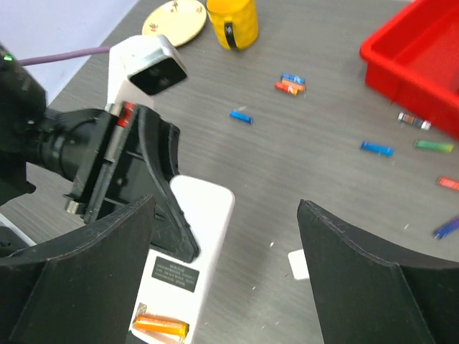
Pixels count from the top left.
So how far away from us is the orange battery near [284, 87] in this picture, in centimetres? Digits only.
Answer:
48.3
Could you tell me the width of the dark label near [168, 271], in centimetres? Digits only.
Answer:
1.6
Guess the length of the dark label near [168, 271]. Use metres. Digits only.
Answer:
0.035
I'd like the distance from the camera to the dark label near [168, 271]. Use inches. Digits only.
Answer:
8.3
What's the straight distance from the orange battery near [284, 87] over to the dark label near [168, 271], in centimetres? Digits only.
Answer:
37.7
